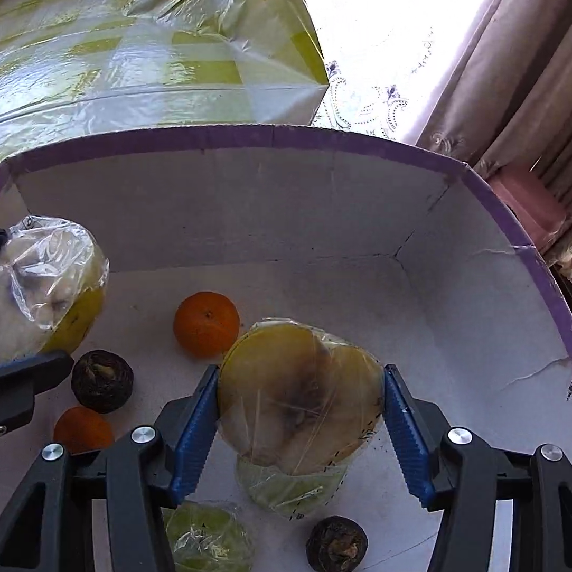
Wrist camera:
Question: Suppose something hits the green fruit near (209, 543) on the side next to the dark fruit near (336, 547). Does the green fruit near (209, 543) move left or right in the image?
Answer: Left.

Question: Shove the large orange near (207, 321) away from the dark fruit near (336, 547): does it go right or left in this picture?
Answer: Left.

